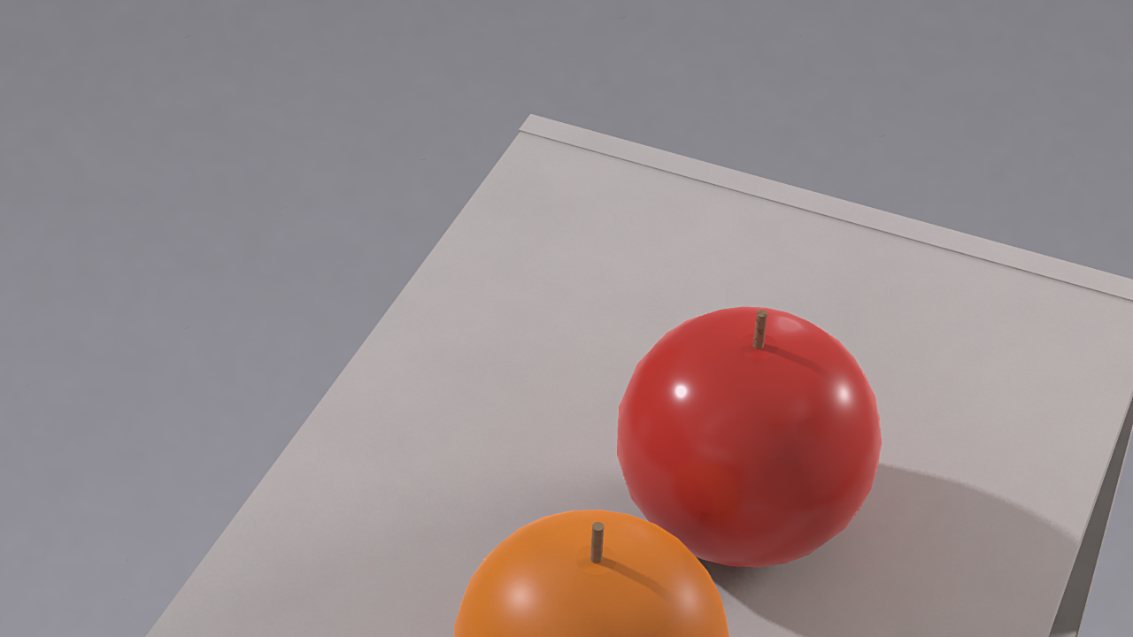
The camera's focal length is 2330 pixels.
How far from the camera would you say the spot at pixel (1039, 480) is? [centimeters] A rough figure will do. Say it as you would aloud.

sixty centimetres

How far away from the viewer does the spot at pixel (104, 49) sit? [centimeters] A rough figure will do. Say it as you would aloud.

two hundred seventy-seven centimetres

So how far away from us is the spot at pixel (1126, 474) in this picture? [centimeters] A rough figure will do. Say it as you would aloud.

two hundred twenty-seven centimetres

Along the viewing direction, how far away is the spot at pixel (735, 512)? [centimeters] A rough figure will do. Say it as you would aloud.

fifty-four centimetres

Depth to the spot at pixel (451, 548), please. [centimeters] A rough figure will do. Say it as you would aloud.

fifty-seven centimetres

